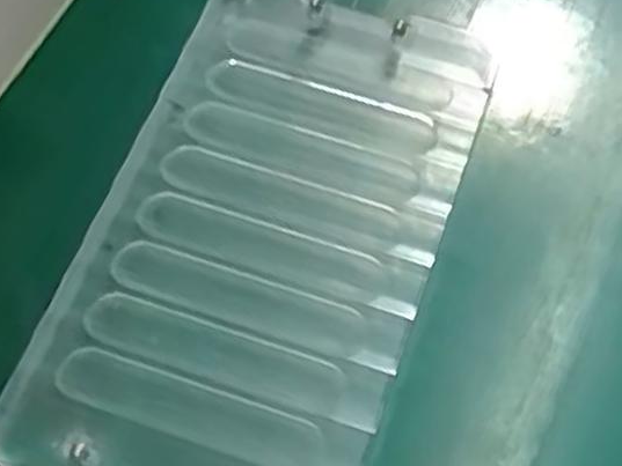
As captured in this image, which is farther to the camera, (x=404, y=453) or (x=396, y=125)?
(x=396, y=125)

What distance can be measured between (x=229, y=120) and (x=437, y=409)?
7.7 cm

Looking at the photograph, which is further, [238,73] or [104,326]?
[238,73]

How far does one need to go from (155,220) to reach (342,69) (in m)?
0.055

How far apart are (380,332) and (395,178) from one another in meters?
0.035

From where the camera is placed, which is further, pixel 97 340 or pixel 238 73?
pixel 238 73

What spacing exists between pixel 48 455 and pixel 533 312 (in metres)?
0.100

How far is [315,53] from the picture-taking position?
0.211 m

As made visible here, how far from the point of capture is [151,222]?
190 millimetres

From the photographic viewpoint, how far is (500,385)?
0.596 feet

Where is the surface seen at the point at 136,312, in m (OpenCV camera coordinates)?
(-0.034, 0.016, 0.181)

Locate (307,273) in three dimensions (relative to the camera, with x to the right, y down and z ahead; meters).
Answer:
(-0.001, 0.008, 0.190)

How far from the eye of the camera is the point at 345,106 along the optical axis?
0.668 ft

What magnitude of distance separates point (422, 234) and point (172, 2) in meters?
0.088

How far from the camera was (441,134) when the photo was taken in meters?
0.200

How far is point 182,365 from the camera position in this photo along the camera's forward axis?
178 millimetres

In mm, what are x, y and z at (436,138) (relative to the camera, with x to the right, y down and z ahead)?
(28, -21, 200)

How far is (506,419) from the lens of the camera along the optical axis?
0.179m

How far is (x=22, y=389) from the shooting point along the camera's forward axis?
0.175 m

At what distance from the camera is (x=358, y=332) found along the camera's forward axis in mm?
184
